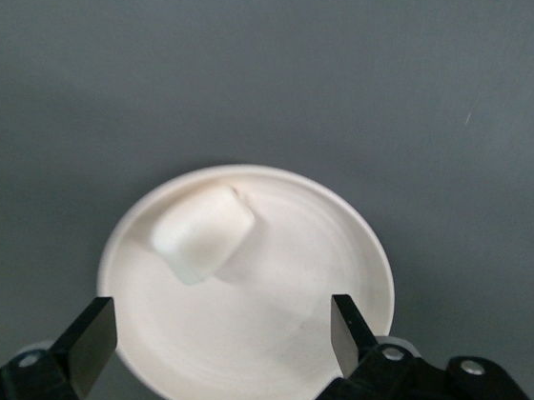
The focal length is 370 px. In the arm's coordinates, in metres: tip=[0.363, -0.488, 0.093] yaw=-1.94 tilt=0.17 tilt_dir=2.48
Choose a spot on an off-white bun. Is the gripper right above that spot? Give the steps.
Off-white bun: at (202, 233)
Going straight down, the gripper lands at: (239, 239)
Offset right in the image ≈ -0.024 m
Offset up in the image ≈ 0.005 m
Image right, in the arm's axes = (cos(yaw), sin(yaw)) = (cos(-1.94), sin(-1.94)) = (-0.361, -0.933)
Image up, in the arm's axes = (-sin(yaw), cos(yaw)) = (0.933, -0.361)
Move = offset right × image right + offset up × image up = -0.024 × (-0.361, -0.933) + 0.005 × (0.933, -0.361) = (0.013, 0.021) m
New position = tip + move = (0.363, -0.488) + (0.013, 0.021) = (0.376, -0.467) m
Distance to move = √(0.013² + 0.021²) = 0.025 m
Lined up (within 0.02 m)? 0.025 ≥ 0.02, so no
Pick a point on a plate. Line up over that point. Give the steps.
Plate: at (283, 319)
Going straight down, the gripper lands at: (239, 239)
Offset right in the image ≈ 0.030 m
Offset up in the image ≈ -0.067 m
Image right, in the arm's axes = (cos(yaw), sin(yaw)) = (cos(-1.94), sin(-1.94)) = (-0.361, -0.933)
Image up, in the arm's axes = (-sin(yaw), cos(yaw)) = (0.933, -0.361)
Move = offset right × image right + offset up × image up = 0.030 × (-0.361, -0.933) + (-0.067) × (0.933, -0.361) = (-0.073, -0.004) m
New position = tip + move = (0.363, -0.488) + (-0.073, -0.004) = (0.290, -0.492) m
Distance to move = √((-0.073)² + (-0.004)²) = 0.073 m
Lined up already (within 0.02 m)? 0.073 ≥ 0.02, so no
